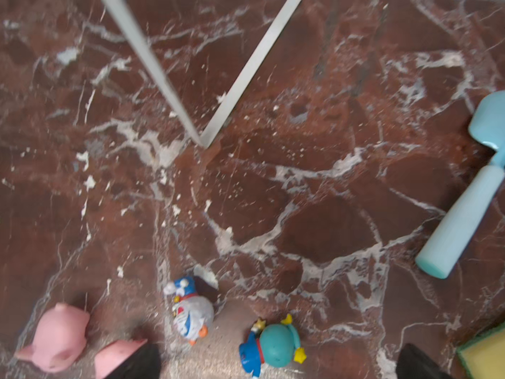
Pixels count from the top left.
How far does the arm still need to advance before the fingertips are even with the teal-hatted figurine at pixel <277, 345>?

6.1 cm

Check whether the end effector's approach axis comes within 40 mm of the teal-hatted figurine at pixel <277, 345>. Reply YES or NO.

NO

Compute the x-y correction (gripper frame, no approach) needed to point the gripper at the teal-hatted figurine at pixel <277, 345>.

right 0.3 cm, down 7.8 cm

